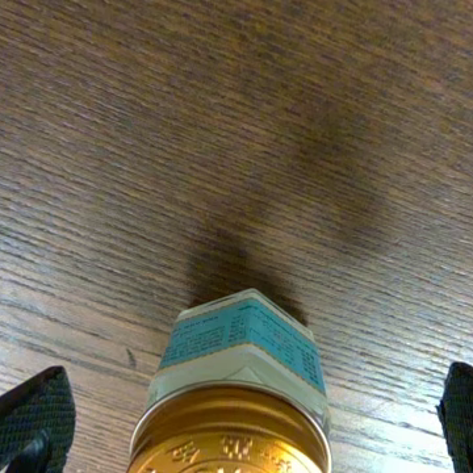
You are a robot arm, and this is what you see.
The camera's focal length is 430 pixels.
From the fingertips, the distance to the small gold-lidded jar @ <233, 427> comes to 0.9 inches.
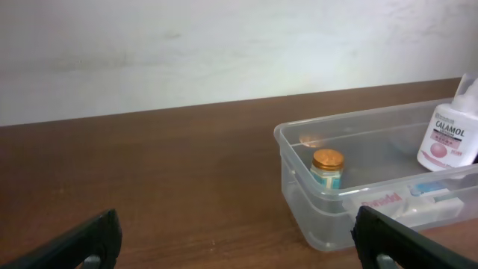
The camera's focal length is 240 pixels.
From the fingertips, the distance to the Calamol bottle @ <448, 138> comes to 14.7 inches.
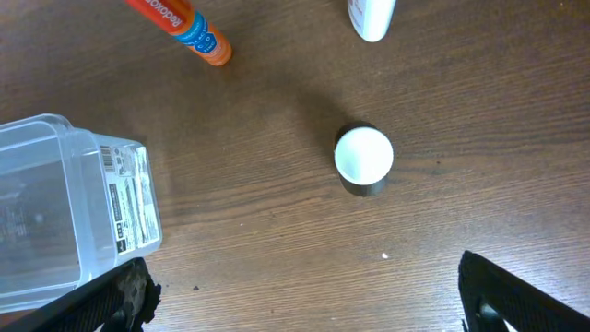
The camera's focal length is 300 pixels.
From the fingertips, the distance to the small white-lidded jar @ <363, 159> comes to 3.1 inches.
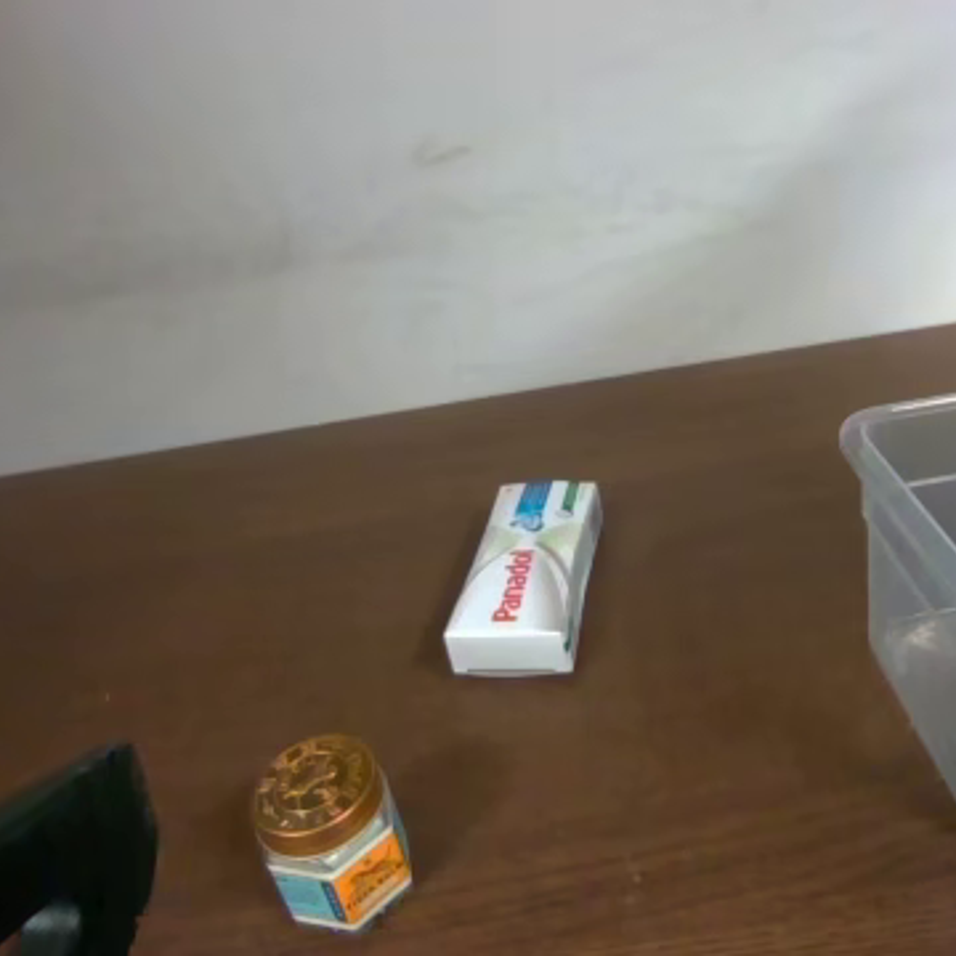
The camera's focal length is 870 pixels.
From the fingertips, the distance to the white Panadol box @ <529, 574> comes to 11.2 inches.
